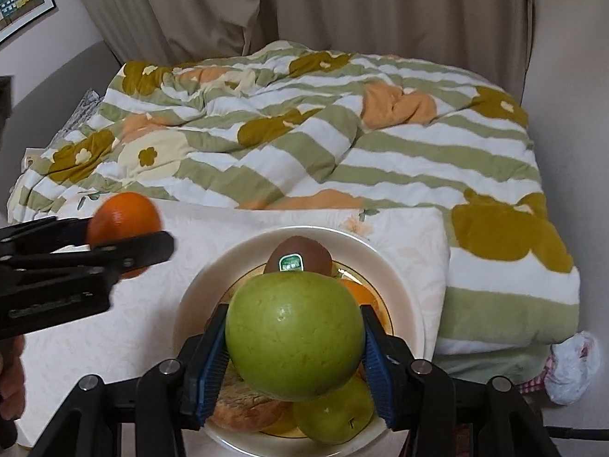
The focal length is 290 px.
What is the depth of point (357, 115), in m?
0.639
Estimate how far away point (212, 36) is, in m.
1.047
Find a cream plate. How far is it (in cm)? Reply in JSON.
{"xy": [209, 286], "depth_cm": 25.0}
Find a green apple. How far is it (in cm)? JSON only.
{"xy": [294, 336], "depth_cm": 8.4}
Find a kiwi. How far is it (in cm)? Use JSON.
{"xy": [299, 258], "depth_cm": 22.0}
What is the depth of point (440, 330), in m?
0.351
